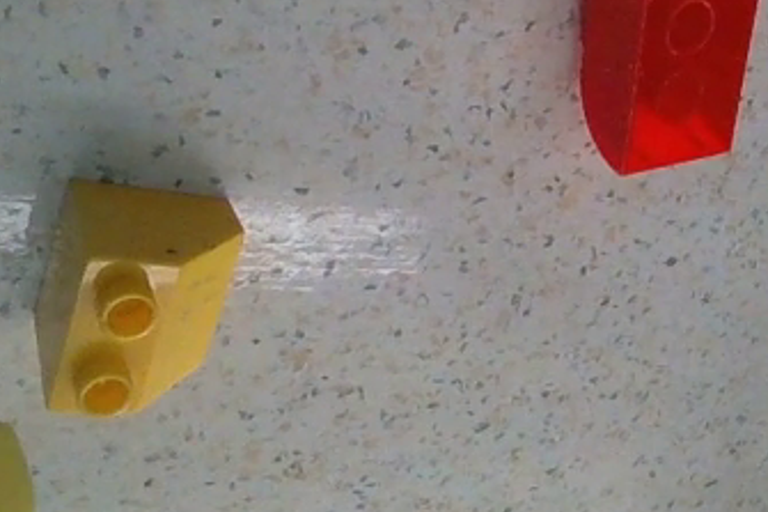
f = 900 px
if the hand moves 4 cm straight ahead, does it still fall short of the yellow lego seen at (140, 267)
yes
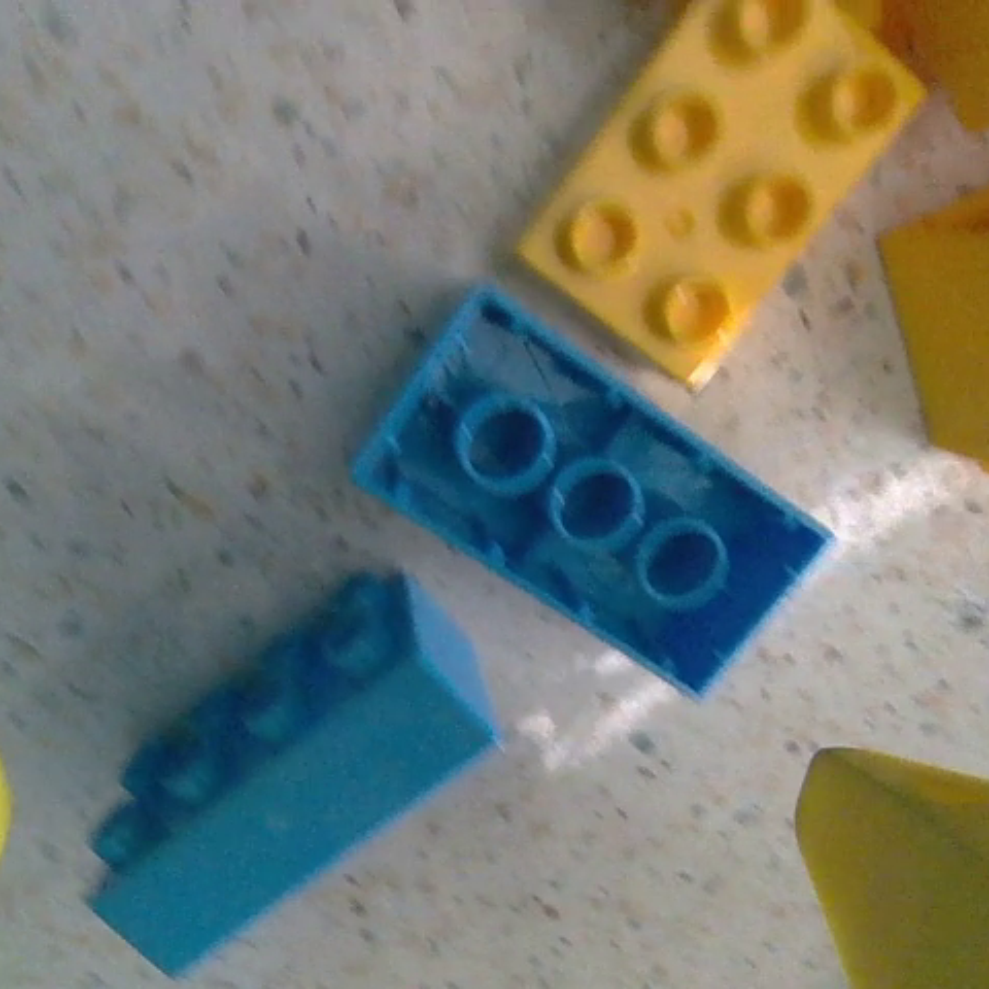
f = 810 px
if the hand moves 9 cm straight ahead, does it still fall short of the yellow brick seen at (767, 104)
no
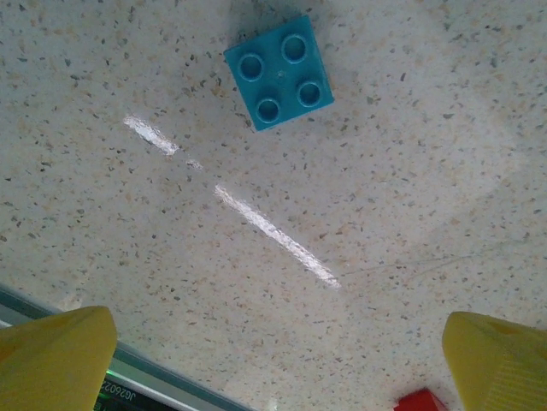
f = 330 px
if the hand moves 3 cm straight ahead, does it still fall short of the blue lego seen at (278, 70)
yes
